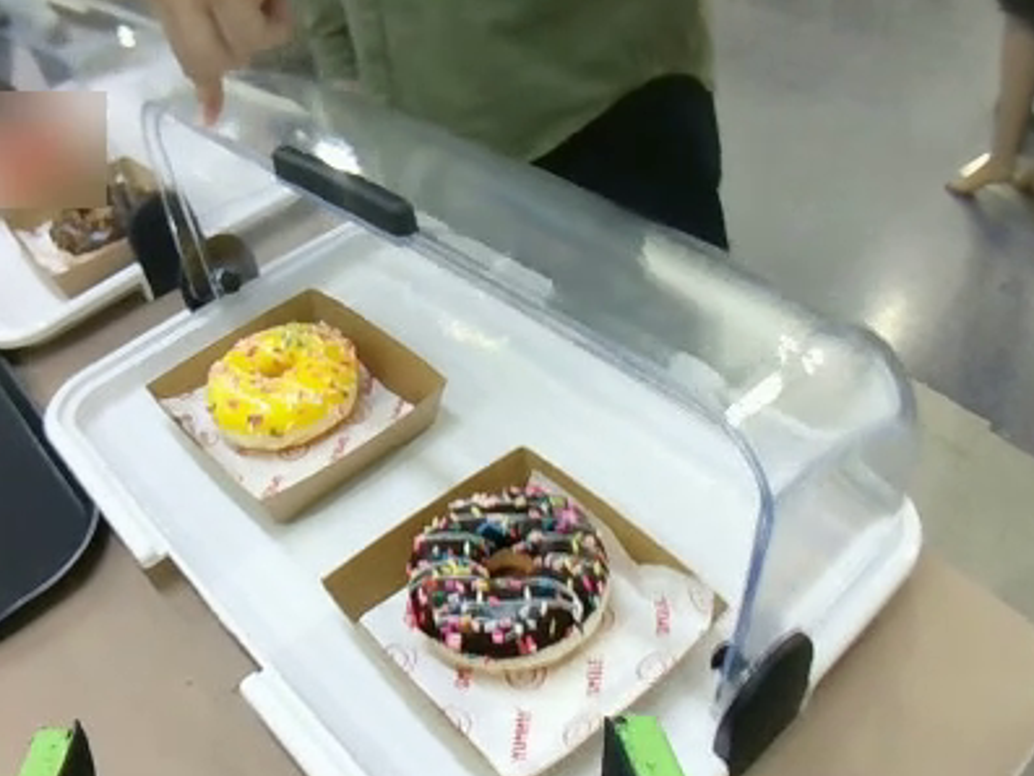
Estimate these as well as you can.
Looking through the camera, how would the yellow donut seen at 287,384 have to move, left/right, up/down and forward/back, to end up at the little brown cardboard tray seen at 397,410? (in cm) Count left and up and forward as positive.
(-6.1, -1.4, 1.3)

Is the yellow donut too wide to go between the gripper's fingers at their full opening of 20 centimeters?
Nope

